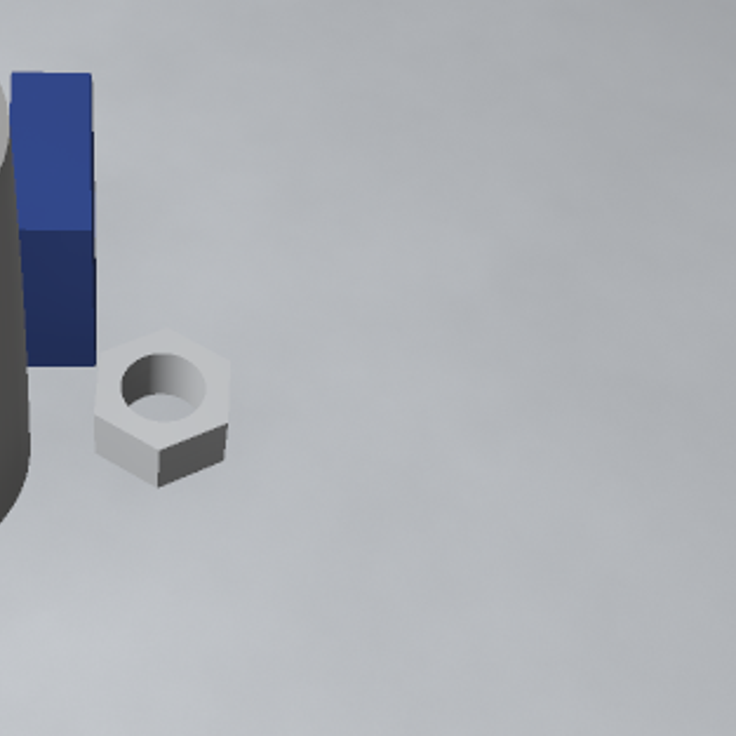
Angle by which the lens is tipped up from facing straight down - 39 degrees
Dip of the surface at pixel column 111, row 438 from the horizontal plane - 89 degrees
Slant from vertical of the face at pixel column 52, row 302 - 0 degrees
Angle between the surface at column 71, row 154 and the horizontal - 0 degrees
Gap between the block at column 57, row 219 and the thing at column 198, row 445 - 1 cm
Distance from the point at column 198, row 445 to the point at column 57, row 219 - 7 cm
